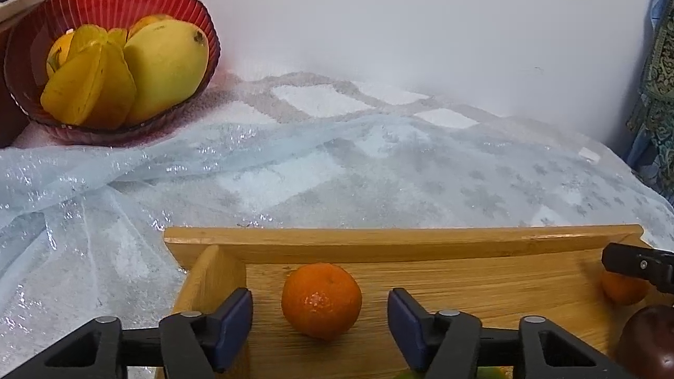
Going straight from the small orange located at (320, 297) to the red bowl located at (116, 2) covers 15 inches.
